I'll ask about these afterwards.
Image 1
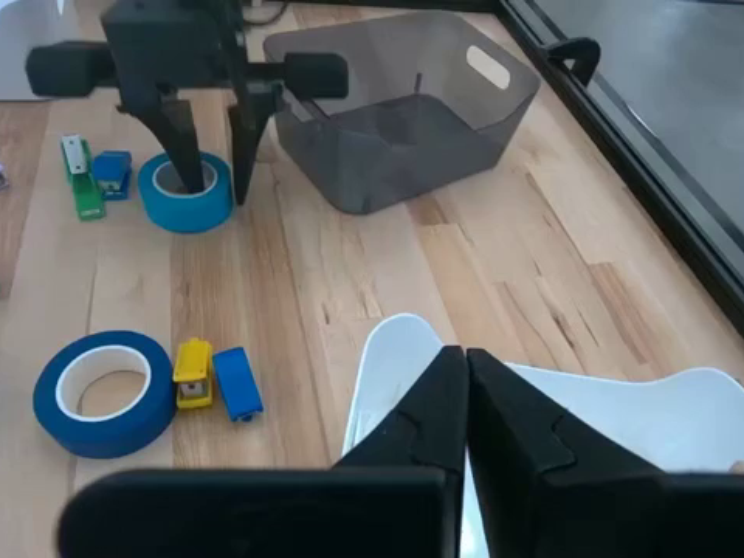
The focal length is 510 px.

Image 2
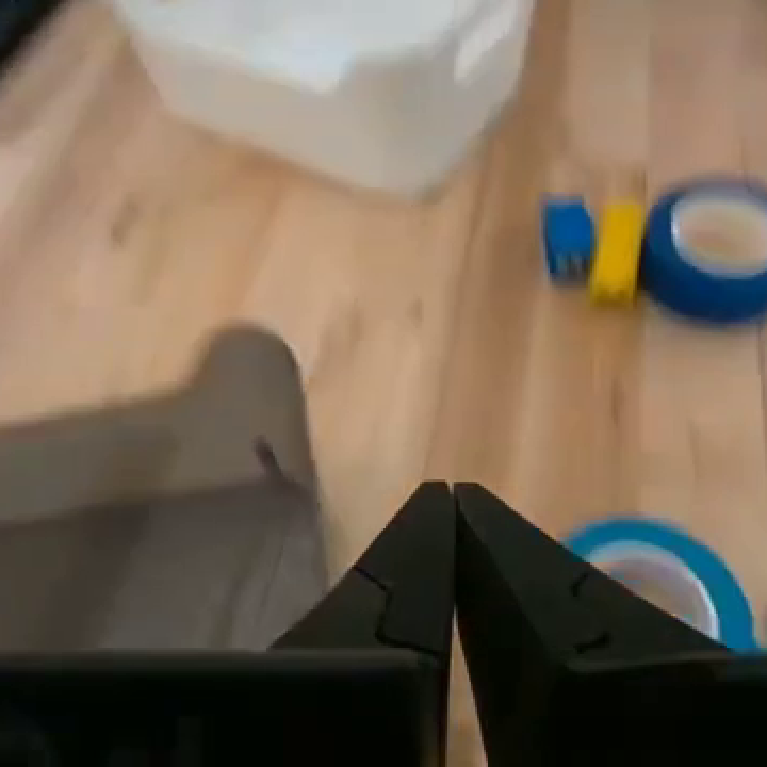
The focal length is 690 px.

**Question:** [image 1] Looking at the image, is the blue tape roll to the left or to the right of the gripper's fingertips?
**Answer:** left

